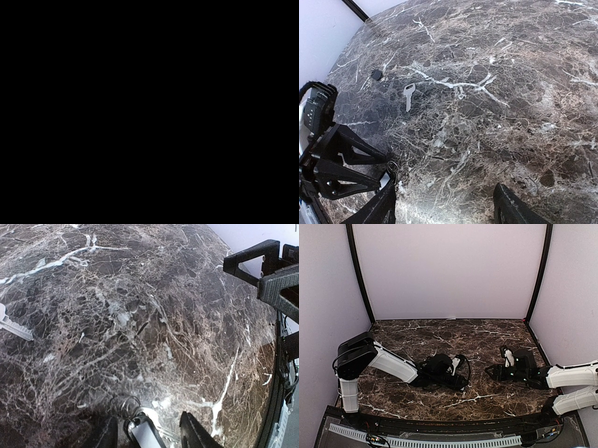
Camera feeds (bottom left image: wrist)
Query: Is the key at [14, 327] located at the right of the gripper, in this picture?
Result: No.
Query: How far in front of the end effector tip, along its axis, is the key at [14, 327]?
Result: 2.3 cm ahead.
